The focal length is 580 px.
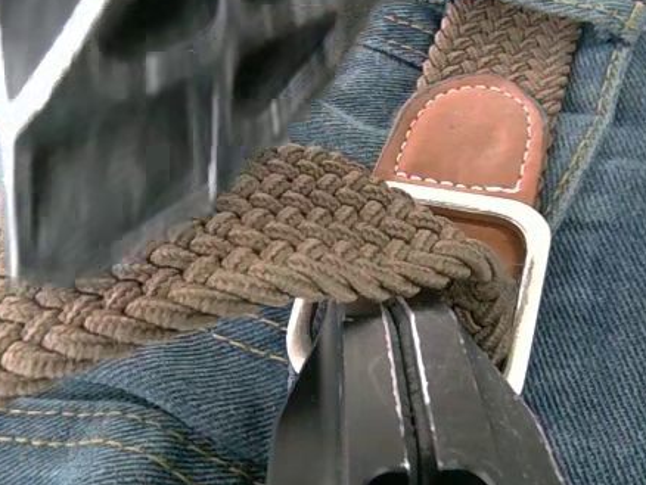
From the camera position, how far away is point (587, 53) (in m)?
0.134

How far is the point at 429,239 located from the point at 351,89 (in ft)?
0.236

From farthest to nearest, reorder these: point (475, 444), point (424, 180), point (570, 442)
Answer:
point (424, 180)
point (570, 442)
point (475, 444)

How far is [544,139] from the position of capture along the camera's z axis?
11.5 centimetres

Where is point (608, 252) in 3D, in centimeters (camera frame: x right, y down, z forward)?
(5.5, 0.2, 11.0)

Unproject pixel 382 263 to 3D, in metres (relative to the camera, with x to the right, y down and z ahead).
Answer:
(0.008, 0.003, 0.076)

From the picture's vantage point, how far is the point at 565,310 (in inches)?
4.13

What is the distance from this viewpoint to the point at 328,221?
0.255 feet

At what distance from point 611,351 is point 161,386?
0.081 meters

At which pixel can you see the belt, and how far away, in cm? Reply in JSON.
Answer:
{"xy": [304, 227], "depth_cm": 7.6}

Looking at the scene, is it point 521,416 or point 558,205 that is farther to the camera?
point 558,205

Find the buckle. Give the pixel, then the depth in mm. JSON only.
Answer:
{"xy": [530, 297], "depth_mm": 90}

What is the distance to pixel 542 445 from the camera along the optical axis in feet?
0.201

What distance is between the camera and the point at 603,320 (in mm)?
102

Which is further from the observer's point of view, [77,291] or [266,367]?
[266,367]

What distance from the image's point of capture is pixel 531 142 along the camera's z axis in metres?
0.113

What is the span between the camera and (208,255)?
0.071 m
